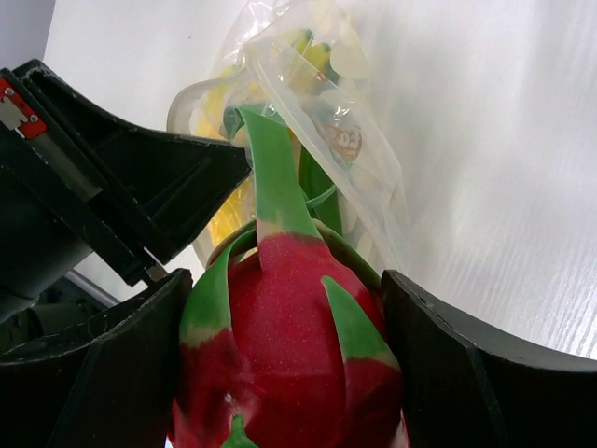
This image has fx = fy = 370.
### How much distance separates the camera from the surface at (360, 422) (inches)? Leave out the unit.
3.8

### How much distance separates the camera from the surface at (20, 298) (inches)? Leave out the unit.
5.9

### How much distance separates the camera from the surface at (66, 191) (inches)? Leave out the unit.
5.3

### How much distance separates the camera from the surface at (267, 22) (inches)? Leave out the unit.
13.0

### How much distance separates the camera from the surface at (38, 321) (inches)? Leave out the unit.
14.7

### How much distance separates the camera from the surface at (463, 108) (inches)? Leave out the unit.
10.1

